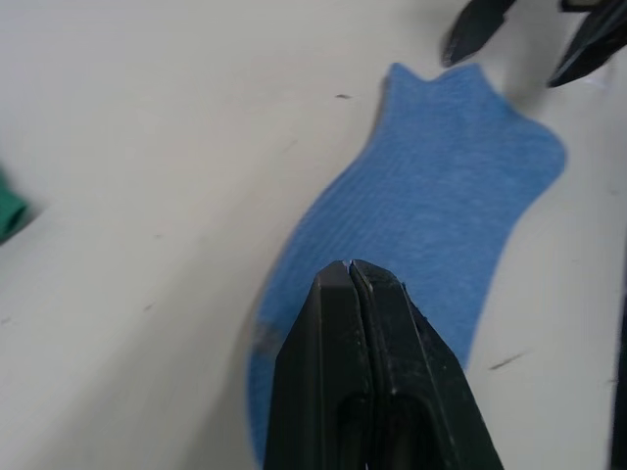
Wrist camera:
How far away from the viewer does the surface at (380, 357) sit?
approx. 6.1 cm
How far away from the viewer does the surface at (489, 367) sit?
approx. 15.4 cm
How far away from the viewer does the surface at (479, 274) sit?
approx. 16.5 cm
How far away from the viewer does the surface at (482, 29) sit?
approx. 24.3 cm
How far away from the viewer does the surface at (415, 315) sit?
approx. 7.1 cm
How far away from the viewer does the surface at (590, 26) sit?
approx. 18.0 cm
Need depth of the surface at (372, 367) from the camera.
approx. 6.1 cm
